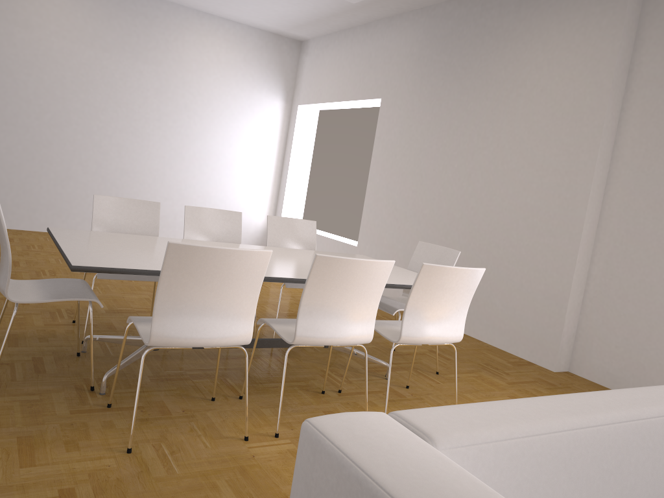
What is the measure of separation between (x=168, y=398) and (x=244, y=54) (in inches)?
276

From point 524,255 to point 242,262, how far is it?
3.46 metres

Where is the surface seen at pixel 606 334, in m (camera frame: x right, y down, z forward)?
(2.24, 0.80, 4.69)

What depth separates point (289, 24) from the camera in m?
8.53

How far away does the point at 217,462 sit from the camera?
8.15ft

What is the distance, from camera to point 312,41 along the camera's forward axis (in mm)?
9102

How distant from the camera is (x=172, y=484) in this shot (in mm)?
2264

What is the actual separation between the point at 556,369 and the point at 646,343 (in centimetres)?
76

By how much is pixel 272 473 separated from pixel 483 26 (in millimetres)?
5043

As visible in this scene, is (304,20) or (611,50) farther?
(304,20)

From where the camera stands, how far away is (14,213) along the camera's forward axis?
772cm

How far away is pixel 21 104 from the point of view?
7559mm

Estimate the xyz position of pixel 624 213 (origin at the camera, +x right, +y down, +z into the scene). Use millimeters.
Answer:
(2367, -188, 4648)

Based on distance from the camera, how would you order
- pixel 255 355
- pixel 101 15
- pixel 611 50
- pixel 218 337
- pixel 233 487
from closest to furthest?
1. pixel 233 487
2. pixel 218 337
3. pixel 255 355
4. pixel 611 50
5. pixel 101 15

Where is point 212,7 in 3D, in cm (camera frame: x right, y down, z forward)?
(-172, -330, 826)

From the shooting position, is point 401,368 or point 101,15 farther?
point 101,15

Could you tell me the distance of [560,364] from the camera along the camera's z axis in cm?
488

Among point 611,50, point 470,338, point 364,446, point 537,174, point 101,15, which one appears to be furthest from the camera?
point 101,15

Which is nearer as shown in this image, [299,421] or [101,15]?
[299,421]

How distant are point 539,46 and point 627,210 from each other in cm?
174

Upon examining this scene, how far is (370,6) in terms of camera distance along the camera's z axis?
709cm

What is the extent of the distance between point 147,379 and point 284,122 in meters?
6.79

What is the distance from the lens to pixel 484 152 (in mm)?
5772
